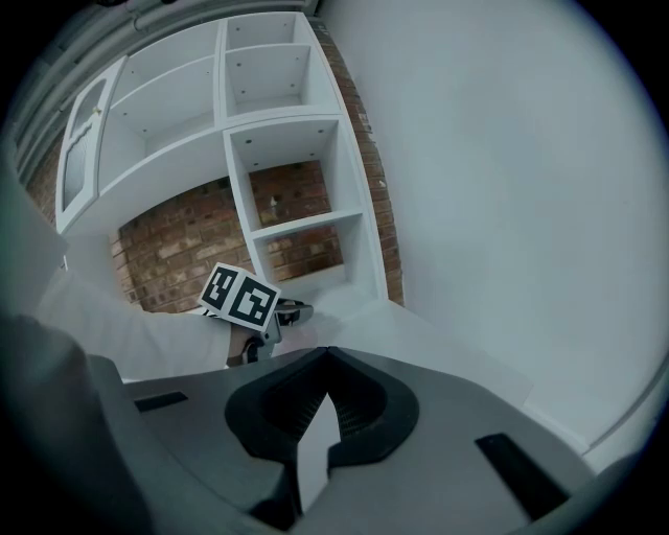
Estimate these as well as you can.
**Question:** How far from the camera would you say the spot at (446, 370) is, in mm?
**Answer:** 183 mm

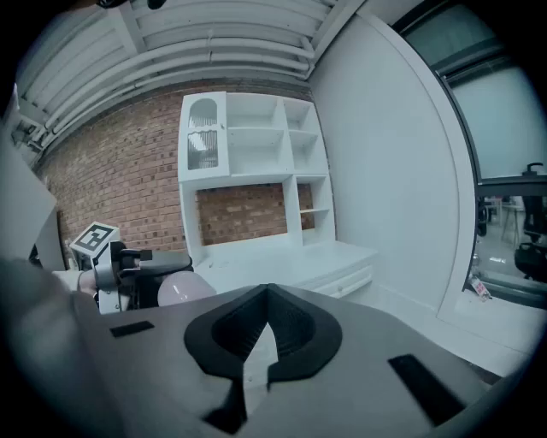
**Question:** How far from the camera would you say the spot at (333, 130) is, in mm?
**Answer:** 1075 mm

